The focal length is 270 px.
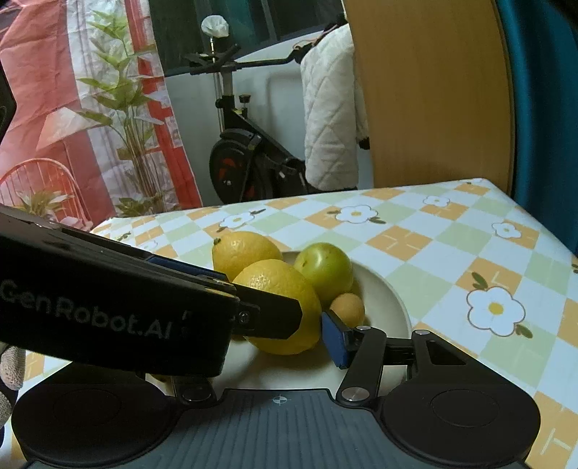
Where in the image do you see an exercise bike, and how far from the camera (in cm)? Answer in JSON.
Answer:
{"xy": [246, 152], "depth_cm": 116.7}

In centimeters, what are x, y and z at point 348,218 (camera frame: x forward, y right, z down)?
(34.0, 9.0, -4.5)

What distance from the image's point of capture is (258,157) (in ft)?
3.858

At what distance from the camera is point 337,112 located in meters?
0.638

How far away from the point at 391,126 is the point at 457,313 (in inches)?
17.10

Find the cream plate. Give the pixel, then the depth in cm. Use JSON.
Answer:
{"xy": [390, 307], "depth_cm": 16.2}

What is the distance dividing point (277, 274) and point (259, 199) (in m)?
1.204

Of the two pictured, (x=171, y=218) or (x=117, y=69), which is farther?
(x=117, y=69)

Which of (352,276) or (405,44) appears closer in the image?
(352,276)

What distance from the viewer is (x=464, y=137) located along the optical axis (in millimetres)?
377

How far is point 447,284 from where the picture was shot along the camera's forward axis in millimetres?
197

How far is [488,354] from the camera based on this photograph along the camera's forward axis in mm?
131

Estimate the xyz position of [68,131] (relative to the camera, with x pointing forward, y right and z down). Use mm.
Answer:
(701, -783, -453)

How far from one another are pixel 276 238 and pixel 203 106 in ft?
4.789

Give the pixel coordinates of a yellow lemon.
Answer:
(278, 289)

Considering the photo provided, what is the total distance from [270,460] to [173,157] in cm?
121.4

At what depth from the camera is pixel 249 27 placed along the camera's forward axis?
1216mm

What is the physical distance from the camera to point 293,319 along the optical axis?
0.127m

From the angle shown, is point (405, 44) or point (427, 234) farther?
point (405, 44)

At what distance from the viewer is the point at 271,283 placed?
139mm
